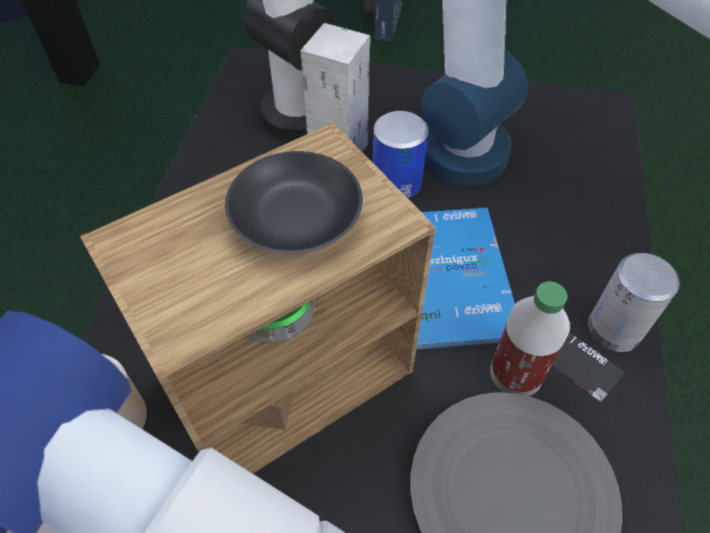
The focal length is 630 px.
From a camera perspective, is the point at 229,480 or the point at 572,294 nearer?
the point at 229,480

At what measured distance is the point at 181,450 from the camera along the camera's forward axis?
0.71 m

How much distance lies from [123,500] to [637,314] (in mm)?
623

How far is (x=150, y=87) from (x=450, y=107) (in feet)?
6.15

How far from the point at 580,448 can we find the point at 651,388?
0.432 ft

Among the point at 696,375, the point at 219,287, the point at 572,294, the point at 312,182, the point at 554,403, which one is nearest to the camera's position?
the point at 219,287

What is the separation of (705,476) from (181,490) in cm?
165.7

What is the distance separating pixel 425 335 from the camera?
0.78 metres

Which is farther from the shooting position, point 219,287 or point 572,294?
point 572,294

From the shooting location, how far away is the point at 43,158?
2201mm

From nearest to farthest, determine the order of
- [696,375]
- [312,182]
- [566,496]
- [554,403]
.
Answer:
[312,182]
[566,496]
[554,403]
[696,375]

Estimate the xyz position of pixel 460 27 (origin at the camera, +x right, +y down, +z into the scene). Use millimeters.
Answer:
(132, -297, 788)

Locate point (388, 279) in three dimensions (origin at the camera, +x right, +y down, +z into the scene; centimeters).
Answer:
(3.6, 1.4, 67.8)

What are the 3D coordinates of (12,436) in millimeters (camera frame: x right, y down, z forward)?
(-126, 62, 233)

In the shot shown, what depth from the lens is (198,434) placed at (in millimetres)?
577

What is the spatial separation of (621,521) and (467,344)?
0.829ft

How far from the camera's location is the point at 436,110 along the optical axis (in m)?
0.89

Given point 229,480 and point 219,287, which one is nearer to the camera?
point 229,480

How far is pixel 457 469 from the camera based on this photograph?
694 mm

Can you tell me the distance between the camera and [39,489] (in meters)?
0.24

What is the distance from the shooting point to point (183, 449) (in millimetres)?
711

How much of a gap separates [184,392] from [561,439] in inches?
16.22

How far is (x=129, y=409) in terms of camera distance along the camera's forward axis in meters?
0.68
